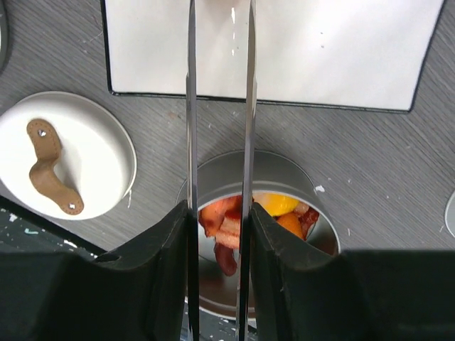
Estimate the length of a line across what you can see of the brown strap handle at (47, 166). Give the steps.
Real size: about 7.7 cm
Opposite edges: (30, 121), (64, 211)
Apparent size = sqrt((64 - 30)^2 + (211 - 121)^2) = 96 px
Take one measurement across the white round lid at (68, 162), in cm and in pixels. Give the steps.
Real size: about 10.6 cm
Opposite edges: (68, 93), (68, 219)
Apparent size = 219 - 93 = 126 px
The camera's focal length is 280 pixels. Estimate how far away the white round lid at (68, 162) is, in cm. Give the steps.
Distance = focal length * real size / apparent size = 280 * 10.6 / 126 = 23.6 cm
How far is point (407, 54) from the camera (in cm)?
18.7
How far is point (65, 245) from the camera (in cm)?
28.3
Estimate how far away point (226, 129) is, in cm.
22.9
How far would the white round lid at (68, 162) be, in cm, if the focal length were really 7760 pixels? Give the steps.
Distance = focal length * real size / apparent size = 7760 * 10.6 / 126 = 652.8 cm
